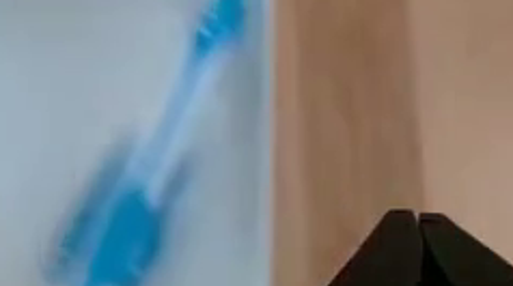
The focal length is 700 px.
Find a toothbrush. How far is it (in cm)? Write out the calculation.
Location: (115, 235)
Opposite edges: (106, 159), (175, 190)
Apparent span = √((175 - 106)² + (190 - 159)²) = 76 px
Physical span ≈ 2.9 cm
Depth = focal length · physical span / apparent span = 700 · 2.9 / 76 = 26.7 cm
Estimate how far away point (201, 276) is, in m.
0.264
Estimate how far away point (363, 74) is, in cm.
28.1
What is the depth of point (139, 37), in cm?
27.9
